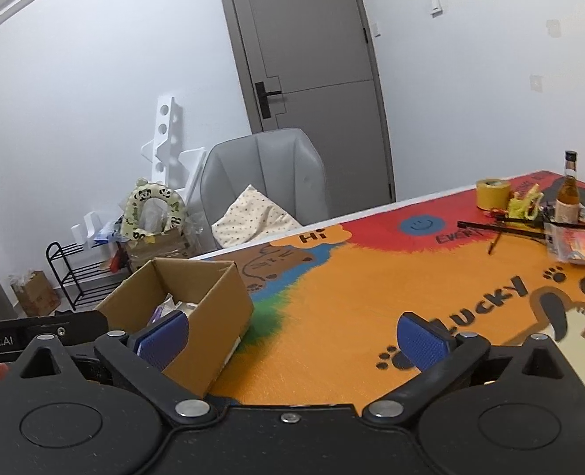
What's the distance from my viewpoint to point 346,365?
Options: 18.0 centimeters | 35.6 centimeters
35.6 centimeters

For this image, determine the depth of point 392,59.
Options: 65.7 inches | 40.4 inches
65.7 inches

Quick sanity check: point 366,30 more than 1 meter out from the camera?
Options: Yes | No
Yes

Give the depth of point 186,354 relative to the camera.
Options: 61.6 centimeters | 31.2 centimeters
31.2 centimeters

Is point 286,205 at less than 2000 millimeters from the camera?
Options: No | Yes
Yes

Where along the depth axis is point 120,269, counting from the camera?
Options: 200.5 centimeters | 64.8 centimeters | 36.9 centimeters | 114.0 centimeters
200.5 centimeters

